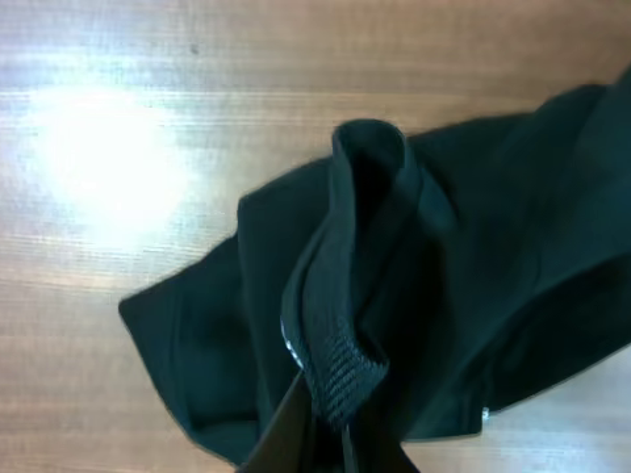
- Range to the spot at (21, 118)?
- 27.0 centimetres
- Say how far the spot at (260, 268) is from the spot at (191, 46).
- 14.4 centimetres
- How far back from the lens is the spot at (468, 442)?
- 29.7 centimetres
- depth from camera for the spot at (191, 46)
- 26.5 centimetres
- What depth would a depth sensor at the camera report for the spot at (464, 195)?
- 26.6 centimetres
